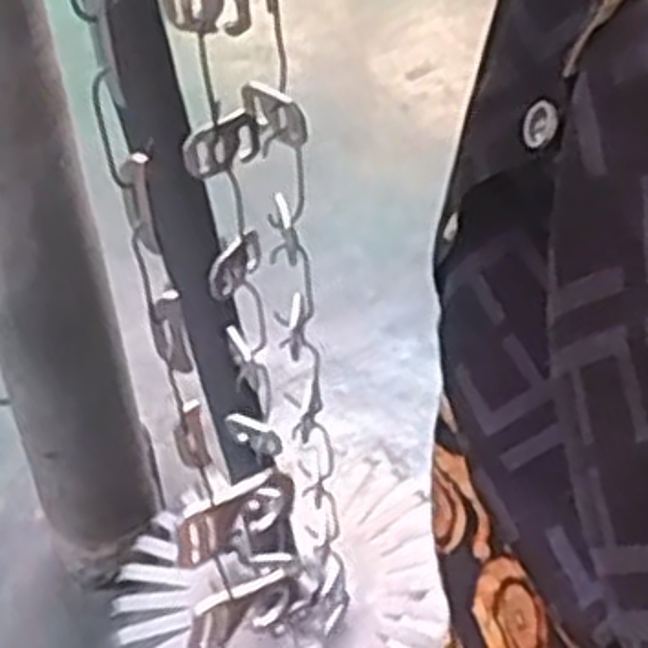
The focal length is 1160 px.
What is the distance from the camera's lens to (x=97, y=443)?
1055mm

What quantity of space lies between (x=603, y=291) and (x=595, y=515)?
0.052 m

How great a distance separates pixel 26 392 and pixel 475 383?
2.196 feet

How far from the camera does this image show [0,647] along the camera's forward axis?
1232mm

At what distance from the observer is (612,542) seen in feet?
0.870

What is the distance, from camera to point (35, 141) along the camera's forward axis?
0.759 meters

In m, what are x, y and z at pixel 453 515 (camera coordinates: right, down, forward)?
(0.051, 0.074, 0.469)

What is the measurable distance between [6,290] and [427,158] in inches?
36.67

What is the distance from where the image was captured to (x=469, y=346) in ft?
1.255

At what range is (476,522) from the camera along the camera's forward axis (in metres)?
0.464

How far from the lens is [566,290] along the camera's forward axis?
271 millimetres

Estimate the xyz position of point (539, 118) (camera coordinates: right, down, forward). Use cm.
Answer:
(5.9, -5.7, 31.6)

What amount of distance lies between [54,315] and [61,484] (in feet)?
0.749

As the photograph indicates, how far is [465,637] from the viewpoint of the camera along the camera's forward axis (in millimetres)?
478

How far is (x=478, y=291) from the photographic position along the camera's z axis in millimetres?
377

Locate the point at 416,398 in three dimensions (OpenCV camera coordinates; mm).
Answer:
(113, 89, 1448)
